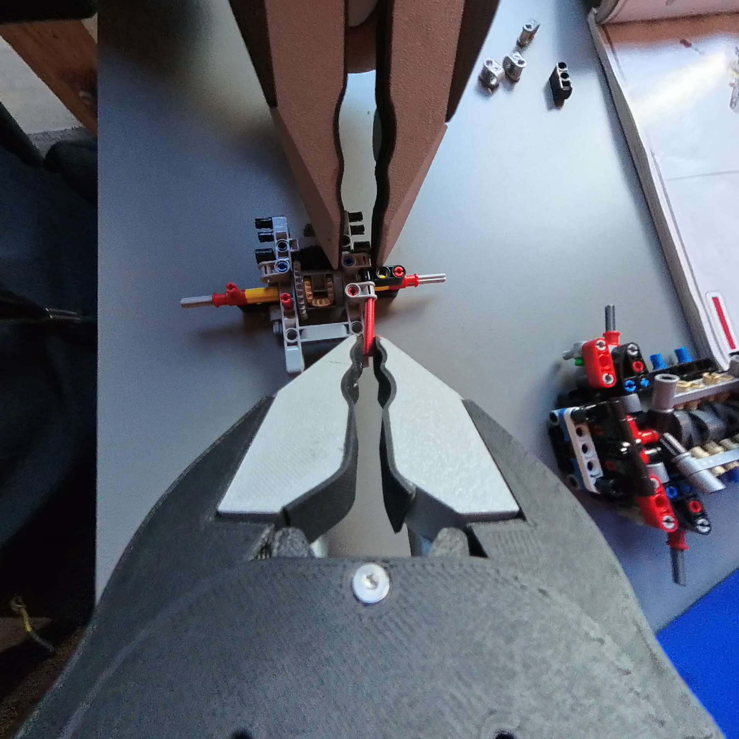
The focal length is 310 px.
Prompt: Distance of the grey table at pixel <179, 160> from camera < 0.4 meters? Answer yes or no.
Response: Yes.

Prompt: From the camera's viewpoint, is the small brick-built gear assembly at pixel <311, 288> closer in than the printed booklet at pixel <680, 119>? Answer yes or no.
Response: Yes.

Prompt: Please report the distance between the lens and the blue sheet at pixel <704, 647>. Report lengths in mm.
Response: Roughly 131 millimeters.

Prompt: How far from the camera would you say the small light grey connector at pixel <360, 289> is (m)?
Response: Roughly 0.151 meters.

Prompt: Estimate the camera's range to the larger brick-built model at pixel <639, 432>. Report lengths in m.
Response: Roughly 0.143 meters.

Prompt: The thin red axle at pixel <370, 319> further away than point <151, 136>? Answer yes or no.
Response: No.

